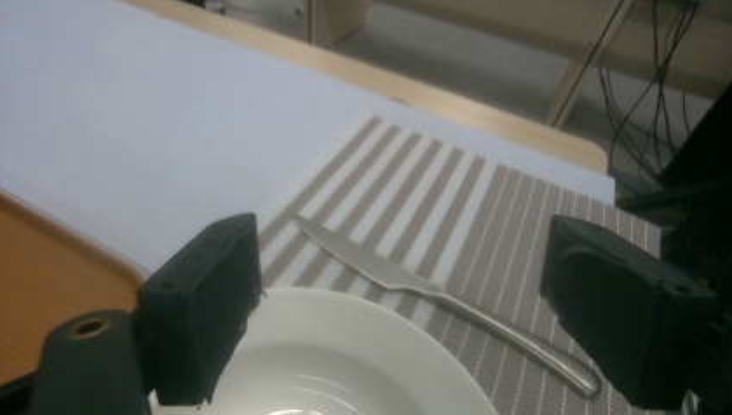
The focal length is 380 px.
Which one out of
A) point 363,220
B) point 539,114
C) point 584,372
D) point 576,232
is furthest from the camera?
point 539,114

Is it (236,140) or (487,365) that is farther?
(236,140)

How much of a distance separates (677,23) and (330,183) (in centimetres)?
154.4

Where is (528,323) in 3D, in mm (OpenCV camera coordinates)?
(111, 79, 258)

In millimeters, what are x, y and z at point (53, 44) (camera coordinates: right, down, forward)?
(-368, -192, 442)

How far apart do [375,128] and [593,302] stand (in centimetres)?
34.2

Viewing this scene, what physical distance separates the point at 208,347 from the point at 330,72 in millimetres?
461

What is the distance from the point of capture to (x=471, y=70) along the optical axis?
204.8 centimetres

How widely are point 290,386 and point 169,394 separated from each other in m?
0.146

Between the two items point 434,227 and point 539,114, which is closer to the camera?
point 434,227

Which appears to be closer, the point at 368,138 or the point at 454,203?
the point at 454,203

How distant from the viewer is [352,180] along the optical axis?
338 mm

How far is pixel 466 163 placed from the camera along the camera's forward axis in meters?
0.372

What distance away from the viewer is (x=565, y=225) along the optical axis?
0.246ft

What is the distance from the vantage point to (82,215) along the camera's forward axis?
28.0cm

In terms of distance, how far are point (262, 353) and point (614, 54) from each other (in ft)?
5.565

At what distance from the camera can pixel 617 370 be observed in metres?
0.067

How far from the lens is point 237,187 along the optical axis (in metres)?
0.316

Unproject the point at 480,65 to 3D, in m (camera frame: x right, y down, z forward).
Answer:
(0.638, -0.795, 2.113)

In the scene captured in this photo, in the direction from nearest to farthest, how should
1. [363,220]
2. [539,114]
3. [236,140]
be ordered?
[363,220], [236,140], [539,114]

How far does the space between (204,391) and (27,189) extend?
0.325 metres

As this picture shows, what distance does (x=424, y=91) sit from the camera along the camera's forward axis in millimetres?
490

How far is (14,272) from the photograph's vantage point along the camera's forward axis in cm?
23.8
